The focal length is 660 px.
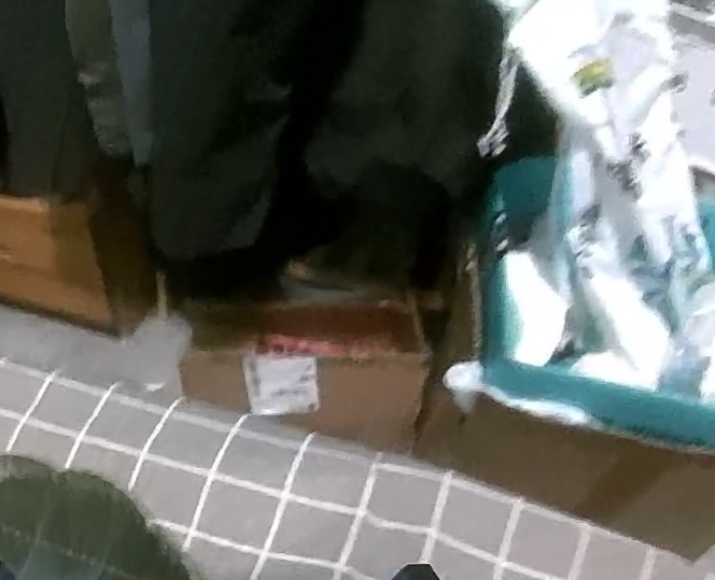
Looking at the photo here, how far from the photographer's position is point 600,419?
1.552 feet

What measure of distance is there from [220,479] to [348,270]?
55.9 cm

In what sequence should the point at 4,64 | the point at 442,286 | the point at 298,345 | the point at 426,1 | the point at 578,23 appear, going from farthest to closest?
the point at 442,286 > the point at 298,345 > the point at 4,64 > the point at 426,1 > the point at 578,23

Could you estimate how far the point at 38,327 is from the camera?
906 mm

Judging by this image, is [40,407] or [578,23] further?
[578,23]

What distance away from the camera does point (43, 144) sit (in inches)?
22.71

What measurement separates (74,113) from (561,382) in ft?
1.540

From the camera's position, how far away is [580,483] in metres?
0.523

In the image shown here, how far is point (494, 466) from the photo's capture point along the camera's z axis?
53.7cm

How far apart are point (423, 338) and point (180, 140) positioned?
35.2 cm

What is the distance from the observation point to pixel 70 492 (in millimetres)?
285

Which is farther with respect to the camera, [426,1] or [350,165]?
[350,165]

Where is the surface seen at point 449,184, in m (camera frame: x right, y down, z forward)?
(0.082, -0.092, 0.572)

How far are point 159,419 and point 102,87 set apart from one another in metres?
0.328

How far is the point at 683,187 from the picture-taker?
0.579m

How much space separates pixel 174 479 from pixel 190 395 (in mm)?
390

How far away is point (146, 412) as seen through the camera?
0.360 m

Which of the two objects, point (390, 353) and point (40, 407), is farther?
point (390, 353)

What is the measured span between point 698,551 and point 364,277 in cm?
52.5

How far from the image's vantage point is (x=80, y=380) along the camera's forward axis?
1.226ft

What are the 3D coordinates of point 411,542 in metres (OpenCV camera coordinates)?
(0.030, 0.122, 0.311)

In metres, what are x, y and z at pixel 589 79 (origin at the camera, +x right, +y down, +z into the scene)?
(0.167, -0.150, 0.432)

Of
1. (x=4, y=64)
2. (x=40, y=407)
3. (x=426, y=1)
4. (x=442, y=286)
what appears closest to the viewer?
(x=40, y=407)
